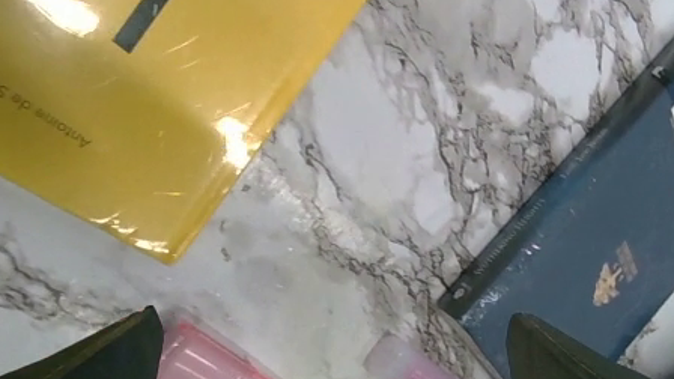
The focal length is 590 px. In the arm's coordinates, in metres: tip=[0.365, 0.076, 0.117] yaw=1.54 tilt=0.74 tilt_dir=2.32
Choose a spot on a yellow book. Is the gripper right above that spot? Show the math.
Yellow book: at (106, 42)
Where the gripper would land: (212, 230)
Error right in the picture ≈ -0.028 m
Error up in the picture ≈ 0.066 m
Picture right, in the arm's axes = (cos(yaw), sin(yaw)) = (cos(1.54), sin(1.54)) = (0.031, 1.000)
Picture up, in the arm's axes = (-sin(yaw), cos(yaw)) = (-1.000, 0.031)
Move = error right * picture right + error up * picture up = -0.028 * (0.031, 1.000) + 0.066 * (-1.000, 0.031) = (-0.067, -0.026) m
Goal = tip + move = (0.365, 0.076) + (-0.067, -0.026) = (0.298, 0.050) m
Length of the move = sqrt((-0.067)^2 + (-0.026)^2) = 0.072 m
Lined up (within 0.02 m)? 0.072 >= 0.02, so no
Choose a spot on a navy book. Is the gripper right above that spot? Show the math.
Navy book: at (607, 238)
Where the gripper would land: (212, 230)
Error right in the picture ≈ 0.230 m
Error up in the picture ≈ -0.046 m
Picture right, in the arm's axes = (cos(yaw), sin(yaw)) = (cos(1.54), sin(1.54)) = (0.031, 1.000)
Picture up, in the arm's axes = (-sin(yaw), cos(yaw)) = (-1.000, 0.031)
Move = error right * picture right + error up * picture up = 0.230 * (0.031, 1.000) + (-0.046) * (-1.000, 0.031) = (0.053, 0.229) m
Goal = tip + move = (0.365, 0.076) + (0.053, 0.229) = (0.418, 0.305) m
Length of the move = sqrt(0.053^2 + 0.229^2) = 0.235 m
Lined up (within 0.02 m)? 0.235 >= 0.02, so no
